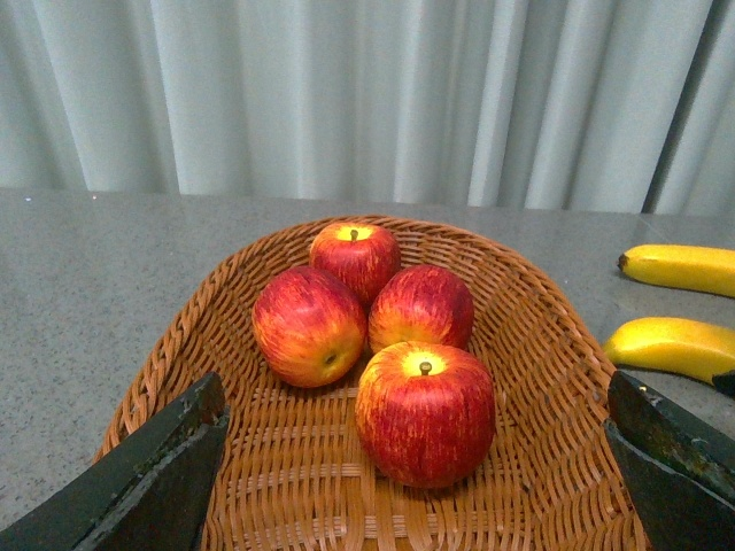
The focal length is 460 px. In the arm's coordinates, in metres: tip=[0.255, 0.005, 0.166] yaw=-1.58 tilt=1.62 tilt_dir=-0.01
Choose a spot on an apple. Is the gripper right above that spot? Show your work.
Apple: pixel (310, 324)
Where the gripper would land: below the image
Error right in the image ≈ -0.040 m
Error up in the image ≈ 0.140 m
Image right, in the arm's axes = (cos(yaw), sin(yaw)) = (cos(-1.58), sin(-1.58)) = (-0.009, -1.000)
Image up, in the arm's axes = (-sin(yaw), cos(yaw)) = (1.000, -0.009)
Move = error right × image right + error up × image up = -0.040 × (-0.009, -1.000) + 0.140 × (1.000, -0.009) = (0.140, 0.039) m
New position = tip + move = (0.255, 0.005) + (0.140, 0.039) = (0.395, 0.044) m
Length of the move = √(0.140² + 0.039²) = 0.145 m
Lined up (within 0.02 m)? 0.145 ≥ 0.02, so no
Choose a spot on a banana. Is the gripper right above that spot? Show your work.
Banana: pixel (682, 266)
Where the gripper would land: below the image
Error right in the image ≈ 0.289 m
Error up in the image ≈ 0.303 m
Image right, in the arm's axes = (cos(yaw), sin(yaw)) = (cos(-1.58), sin(-1.58)) = (-0.009, -1.000)
Image up, in the arm's axes = (-sin(yaw), cos(yaw)) = (1.000, -0.009)
Move = error right × image right + error up × image up = 0.289 × (-0.009, -1.000) + 0.303 × (1.000, -0.009) = (0.300, -0.292) m
New position = tip + move = (0.255, 0.005) + (0.300, -0.292) = (0.555, -0.287) m
Length of the move = √(0.300² + (-0.292)²) = 0.419 m
Lined up (within 0.02 m)? 0.419 ≥ 0.02, so no
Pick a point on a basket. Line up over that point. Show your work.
Basket: pixel (296, 484)
Where the gripper would land: below the image
Error right in the image ≈ -0.042 m
Error up in the image ≈ 0.077 m
Image right, in the arm's axes = (cos(yaw), sin(yaw)) = (cos(-1.58), sin(-1.58)) = (-0.009, -1.000)
Image up, in the arm's axes = (-sin(yaw), cos(yaw)) = (1.000, -0.009)
Move = error right × image right + error up × image up = -0.042 × (-0.009, -1.000) + 0.077 × (1.000, -0.009) = (0.077, 0.041) m
New position = tip + move = (0.255, 0.005) + (0.077, 0.041) = (0.332, 0.046) m
Length of the move = √(0.077² + 0.041²) = 0.087 m
Lined up before moving (within 0.02 m)? 0.087 ≥ 0.02, so no
